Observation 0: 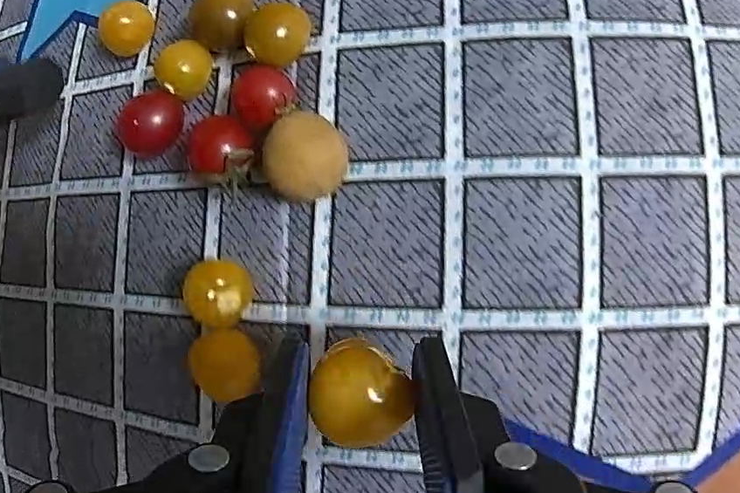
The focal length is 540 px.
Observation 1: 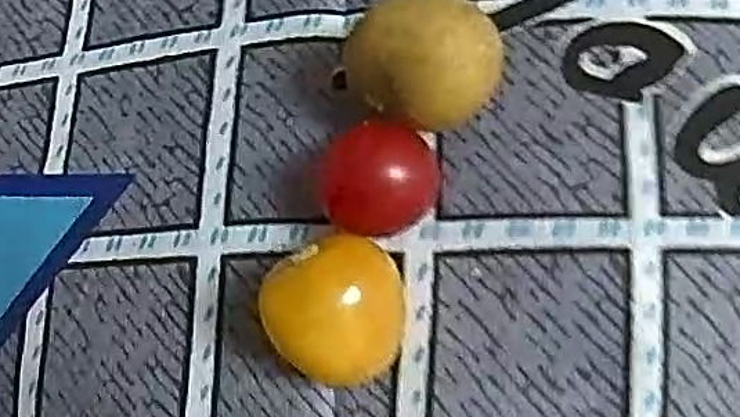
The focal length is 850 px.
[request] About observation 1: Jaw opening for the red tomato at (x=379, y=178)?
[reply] Roughly 2.0 centimeters.
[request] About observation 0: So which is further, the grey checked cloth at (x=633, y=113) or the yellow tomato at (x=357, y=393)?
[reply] The more distant is the grey checked cloth.
